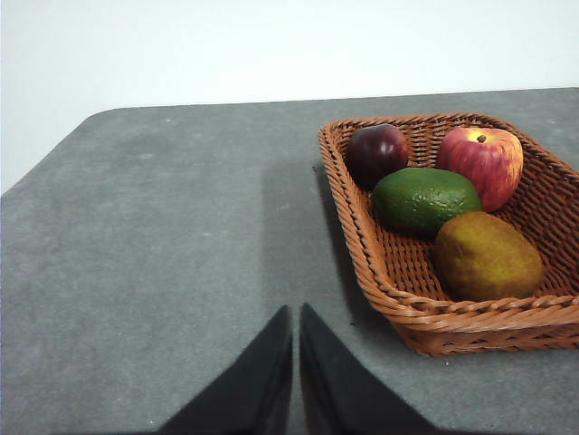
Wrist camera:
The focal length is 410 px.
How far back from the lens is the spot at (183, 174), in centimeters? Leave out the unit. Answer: 47.1
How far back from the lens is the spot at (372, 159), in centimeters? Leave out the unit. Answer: 37.8
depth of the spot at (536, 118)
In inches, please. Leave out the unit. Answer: 23.8
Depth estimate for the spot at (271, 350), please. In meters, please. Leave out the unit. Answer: 0.093
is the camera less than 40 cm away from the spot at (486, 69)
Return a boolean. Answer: false
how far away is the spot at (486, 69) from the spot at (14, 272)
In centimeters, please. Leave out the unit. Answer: 72.3
